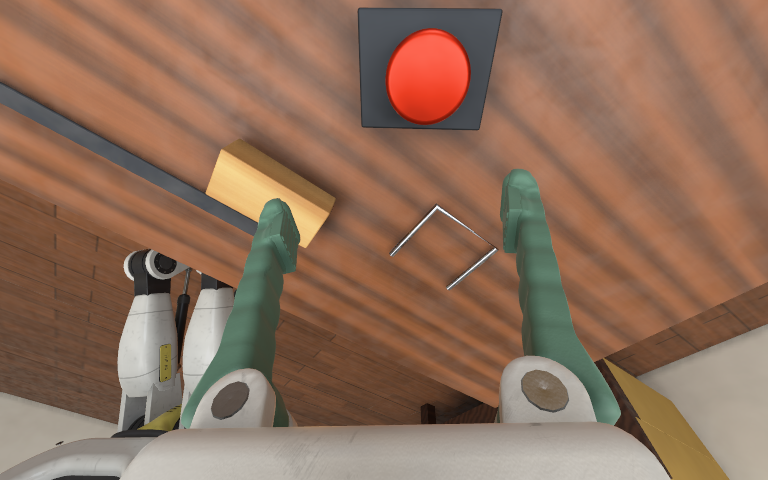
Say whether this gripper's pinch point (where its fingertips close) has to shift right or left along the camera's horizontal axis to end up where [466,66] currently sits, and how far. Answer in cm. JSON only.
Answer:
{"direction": "right", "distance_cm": 4.6}

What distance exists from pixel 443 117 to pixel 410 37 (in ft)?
0.17

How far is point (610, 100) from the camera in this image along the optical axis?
0.26m

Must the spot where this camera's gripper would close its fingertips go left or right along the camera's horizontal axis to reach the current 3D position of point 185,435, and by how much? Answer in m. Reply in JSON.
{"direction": "left", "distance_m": 0.047}

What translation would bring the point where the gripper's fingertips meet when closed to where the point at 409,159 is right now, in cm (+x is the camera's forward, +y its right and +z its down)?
(13.1, 2.1, -6.7)

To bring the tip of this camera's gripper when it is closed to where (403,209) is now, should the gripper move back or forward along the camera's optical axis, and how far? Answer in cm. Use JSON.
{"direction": "forward", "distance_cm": 16.7}

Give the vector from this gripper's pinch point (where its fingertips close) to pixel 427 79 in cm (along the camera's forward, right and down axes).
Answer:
(0.9, 2.2, -8.4)

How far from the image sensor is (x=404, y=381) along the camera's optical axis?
2025mm

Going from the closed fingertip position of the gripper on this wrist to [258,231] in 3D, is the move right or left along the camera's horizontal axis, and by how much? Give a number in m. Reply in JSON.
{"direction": "left", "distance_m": 0.074}

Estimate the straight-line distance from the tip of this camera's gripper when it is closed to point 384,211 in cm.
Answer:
17.0

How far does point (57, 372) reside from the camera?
2.24 meters

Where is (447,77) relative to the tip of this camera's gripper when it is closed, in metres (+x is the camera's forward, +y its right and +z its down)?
(0.008, 0.035, -0.085)

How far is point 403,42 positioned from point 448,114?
0.05 m

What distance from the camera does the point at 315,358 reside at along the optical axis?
1.92 m

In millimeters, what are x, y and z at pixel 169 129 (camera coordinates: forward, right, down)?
(303, -228, -118)

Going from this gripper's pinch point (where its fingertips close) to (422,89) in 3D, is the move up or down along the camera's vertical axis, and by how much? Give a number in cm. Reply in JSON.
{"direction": "up", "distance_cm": 8.0}

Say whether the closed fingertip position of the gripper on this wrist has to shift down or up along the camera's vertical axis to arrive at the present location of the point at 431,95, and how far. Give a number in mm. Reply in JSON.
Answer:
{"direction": "up", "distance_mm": 76}

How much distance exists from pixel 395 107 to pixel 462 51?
0.05 metres

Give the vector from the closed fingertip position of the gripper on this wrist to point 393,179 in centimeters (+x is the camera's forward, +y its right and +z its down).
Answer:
(14.5, 0.5, -4.8)

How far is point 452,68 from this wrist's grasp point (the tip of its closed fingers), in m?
0.10
